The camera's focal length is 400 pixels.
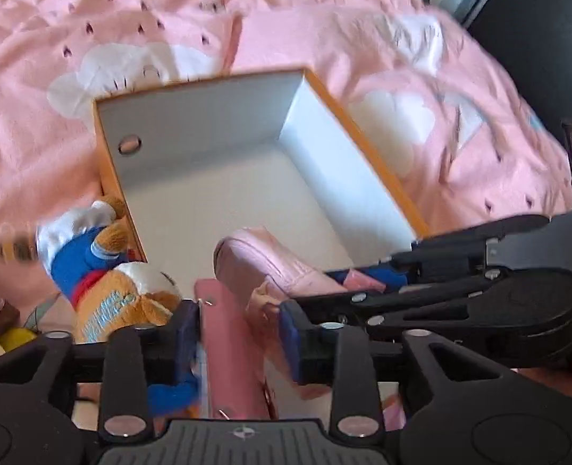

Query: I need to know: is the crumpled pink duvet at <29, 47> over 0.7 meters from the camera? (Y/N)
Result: N
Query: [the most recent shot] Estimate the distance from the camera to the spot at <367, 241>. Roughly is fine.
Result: It's 0.37 meters away.
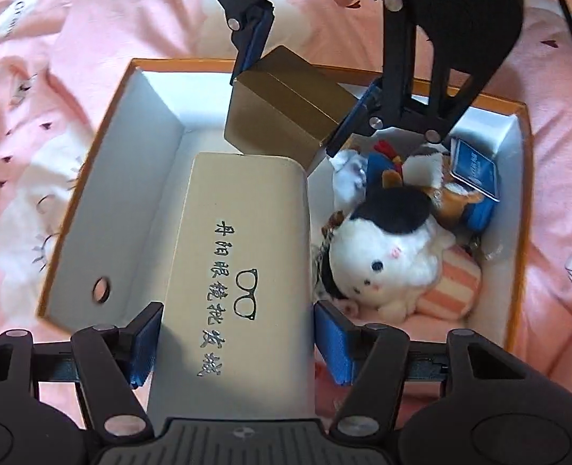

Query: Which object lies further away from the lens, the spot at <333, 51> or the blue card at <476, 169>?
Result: It's the spot at <333, 51>.
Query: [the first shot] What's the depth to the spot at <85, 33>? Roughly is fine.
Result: Approximately 0.38 meters.
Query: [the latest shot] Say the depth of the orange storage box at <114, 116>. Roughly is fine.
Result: Roughly 0.25 meters from the viewpoint.
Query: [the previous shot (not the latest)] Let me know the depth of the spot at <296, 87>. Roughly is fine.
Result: 0.37 meters from the camera.
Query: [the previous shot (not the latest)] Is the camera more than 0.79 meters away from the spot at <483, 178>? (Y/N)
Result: N
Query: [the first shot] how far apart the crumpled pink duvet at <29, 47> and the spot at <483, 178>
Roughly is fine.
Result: I'd say 0.53 meters.
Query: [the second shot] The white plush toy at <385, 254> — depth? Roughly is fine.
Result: Its depth is about 0.22 meters.
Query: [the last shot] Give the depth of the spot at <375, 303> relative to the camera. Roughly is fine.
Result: It's 0.23 meters away.
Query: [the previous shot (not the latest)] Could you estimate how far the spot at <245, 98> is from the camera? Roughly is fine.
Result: It's 0.35 meters away.
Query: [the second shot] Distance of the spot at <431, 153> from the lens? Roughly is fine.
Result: It's about 0.24 meters away.
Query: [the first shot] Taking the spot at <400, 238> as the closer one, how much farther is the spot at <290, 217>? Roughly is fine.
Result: The spot at <290, 217> sits 0.07 meters further back.
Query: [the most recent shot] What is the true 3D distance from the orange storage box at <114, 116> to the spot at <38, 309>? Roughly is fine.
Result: About 0.14 meters, straight-line.
